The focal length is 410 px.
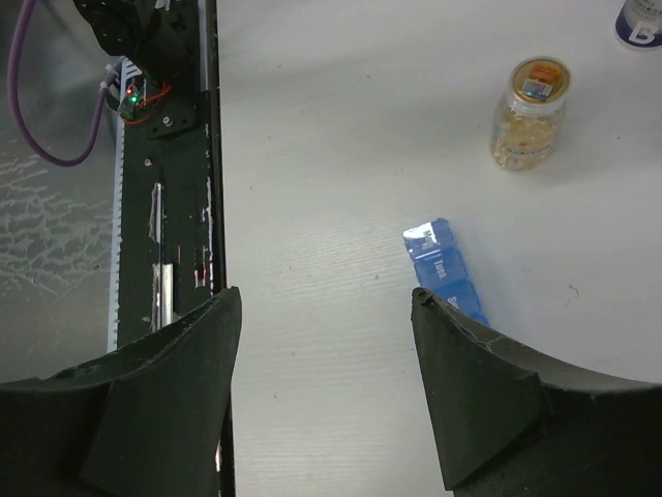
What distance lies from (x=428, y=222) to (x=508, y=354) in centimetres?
28.9

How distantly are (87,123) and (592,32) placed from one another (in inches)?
22.94

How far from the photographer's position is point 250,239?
41.2 cm

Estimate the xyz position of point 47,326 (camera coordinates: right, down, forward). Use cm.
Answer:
(-31.8, 8.6, 44.8)

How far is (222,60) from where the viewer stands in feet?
1.603

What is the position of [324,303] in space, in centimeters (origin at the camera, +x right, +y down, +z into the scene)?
(-0.6, 5.0, 37.2)

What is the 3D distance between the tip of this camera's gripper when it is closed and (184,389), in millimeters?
68

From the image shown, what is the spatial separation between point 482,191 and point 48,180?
521mm

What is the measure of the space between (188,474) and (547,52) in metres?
0.441

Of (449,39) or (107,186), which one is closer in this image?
(449,39)

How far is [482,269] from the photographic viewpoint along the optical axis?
0.342 m

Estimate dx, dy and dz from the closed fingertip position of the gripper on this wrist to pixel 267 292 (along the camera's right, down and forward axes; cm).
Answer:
(-6.0, 2.5, 24.2)

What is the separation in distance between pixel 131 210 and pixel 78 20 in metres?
0.351

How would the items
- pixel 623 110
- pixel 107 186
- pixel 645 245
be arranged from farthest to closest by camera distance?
pixel 107 186, pixel 623 110, pixel 645 245

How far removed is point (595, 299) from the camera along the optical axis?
0.313 m

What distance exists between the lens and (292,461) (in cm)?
34.3

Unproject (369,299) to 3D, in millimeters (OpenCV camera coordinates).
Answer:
(35, 45, 362)

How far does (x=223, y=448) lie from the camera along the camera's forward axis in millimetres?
363

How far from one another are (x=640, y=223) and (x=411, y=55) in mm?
263

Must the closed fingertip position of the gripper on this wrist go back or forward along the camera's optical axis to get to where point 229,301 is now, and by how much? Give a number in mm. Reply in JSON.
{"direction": "back", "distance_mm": 20}

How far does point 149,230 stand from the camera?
44.2 cm

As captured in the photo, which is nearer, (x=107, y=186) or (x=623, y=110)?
(x=623, y=110)

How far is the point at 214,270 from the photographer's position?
0.414 m

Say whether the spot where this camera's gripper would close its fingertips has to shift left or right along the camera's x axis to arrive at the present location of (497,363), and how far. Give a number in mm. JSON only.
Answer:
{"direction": "right", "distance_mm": 35}

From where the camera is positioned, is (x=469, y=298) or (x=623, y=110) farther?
(x=623, y=110)

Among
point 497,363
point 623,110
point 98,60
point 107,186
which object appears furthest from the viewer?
point 98,60

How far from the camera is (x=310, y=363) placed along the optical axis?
14.22 inches
